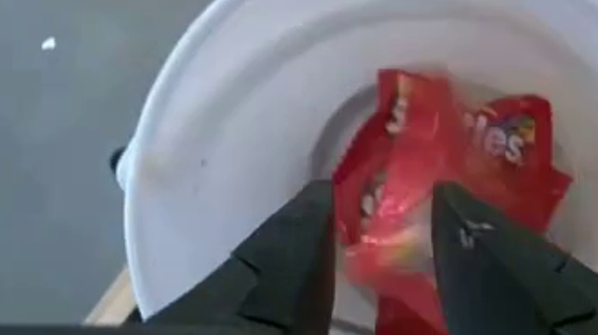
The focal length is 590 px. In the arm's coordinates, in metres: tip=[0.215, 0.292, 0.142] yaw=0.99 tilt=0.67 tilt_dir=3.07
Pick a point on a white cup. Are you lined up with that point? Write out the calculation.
White cup: pixel (205, 89)
Going straight down, the gripper lands at: (489, 230)
Gap right in the picture ~ -0.067 m
Gap up in the picture ~ 0.040 m
Picture right, in the arm's axes = (cos(yaw), sin(yaw)) = (cos(0.99), sin(0.99)) = (0.549, 0.836)
Picture up, in the arm's axes = (-sin(yaw), cos(yaw)) = (-0.836, 0.549)
Move = gap right * picture right + gap up * picture up = -0.067 * (0.549, 0.836) + 0.040 * (-0.836, 0.549) = (-0.070, -0.034) m
New position = tip + move = (0.215, 0.292) + (-0.070, -0.034) = (0.145, 0.258) m
Length of the move = sqrt((-0.070)**2 + (-0.034)**2) = 0.078 m
Lined up (within 0.02 m)? 0.078 >= 0.02, so no
